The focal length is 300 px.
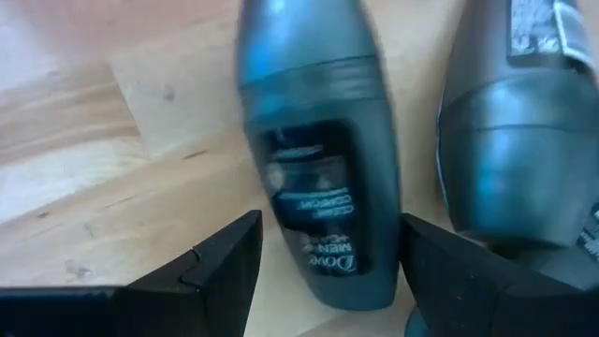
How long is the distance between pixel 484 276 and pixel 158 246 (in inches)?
4.64

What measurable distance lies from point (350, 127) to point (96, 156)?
4.06 inches

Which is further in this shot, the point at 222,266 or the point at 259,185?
the point at 259,185

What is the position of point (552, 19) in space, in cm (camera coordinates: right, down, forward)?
(8.6, -5.2, 10.2)

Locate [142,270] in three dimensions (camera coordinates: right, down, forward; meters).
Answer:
(-0.067, 0.041, 0.126)

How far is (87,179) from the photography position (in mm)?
121

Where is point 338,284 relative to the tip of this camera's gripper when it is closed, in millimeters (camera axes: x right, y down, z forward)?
(2, 19, -7)

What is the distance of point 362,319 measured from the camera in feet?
0.469

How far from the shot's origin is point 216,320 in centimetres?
6.6

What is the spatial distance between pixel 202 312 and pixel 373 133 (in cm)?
6.5

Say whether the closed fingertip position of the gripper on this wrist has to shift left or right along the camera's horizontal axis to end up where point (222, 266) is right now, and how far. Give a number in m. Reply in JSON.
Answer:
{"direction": "left", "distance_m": 0.028}

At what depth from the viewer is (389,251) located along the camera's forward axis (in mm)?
100

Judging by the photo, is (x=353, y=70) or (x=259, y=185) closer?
(x=353, y=70)

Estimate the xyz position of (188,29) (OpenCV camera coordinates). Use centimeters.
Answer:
(-4.8, -6.0, 12.6)

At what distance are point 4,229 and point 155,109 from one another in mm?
74

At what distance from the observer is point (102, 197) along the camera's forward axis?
0.402 feet

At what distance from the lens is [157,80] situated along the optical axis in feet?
0.410

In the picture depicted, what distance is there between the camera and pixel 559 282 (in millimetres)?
61

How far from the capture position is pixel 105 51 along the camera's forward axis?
0.397ft

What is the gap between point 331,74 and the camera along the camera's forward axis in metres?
0.086

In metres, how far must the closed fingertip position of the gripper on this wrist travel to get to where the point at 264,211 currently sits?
0.036

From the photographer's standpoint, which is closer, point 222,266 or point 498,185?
point 222,266

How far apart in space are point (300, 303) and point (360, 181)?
0.250 ft

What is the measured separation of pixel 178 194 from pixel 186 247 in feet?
0.076

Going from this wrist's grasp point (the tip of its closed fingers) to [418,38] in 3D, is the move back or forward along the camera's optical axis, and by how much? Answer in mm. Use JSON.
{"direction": "forward", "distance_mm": 36}
